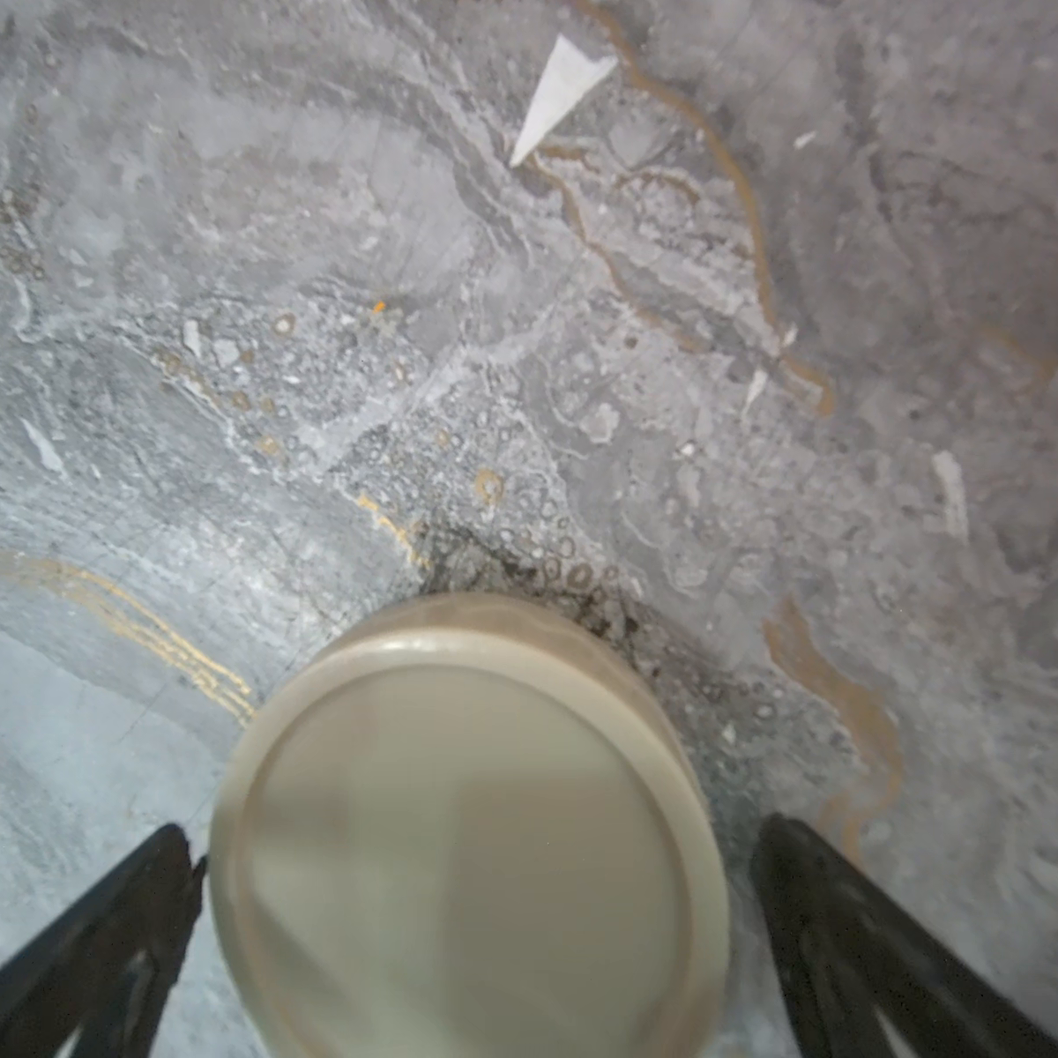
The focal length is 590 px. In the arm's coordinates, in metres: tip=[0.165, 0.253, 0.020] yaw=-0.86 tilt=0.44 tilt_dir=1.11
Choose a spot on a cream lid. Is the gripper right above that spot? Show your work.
Cream lid: at (468, 841)
Spot straight below the gripper: (490, 859)
Gap right in the image: about -0.001 m
Gap up in the image: about 0.010 m
Image right, in the arm's axes = (cos(yaw), sin(yaw)) = (cos(-0.86), sin(-0.86)) = (0.652, -0.758)
Image up, in the arm's axes = (-sin(yaw), cos(yaw)) = (0.758, 0.652)
Move = gap right * image right + gap up * image up = -0.001 * (0.652, -0.758) + 0.010 * (0.758, 0.652) = (0.007, 0.007) m
Goal = tip + move = (0.165, 0.253) + (0.007, 0.007) = (0.172, 0.260) m
Distance to move = sqrt(0.007^2 + 0.007^2) = 0.010 m
Lined up (within 0.02 m)? 0.010 < 0.02, so yes
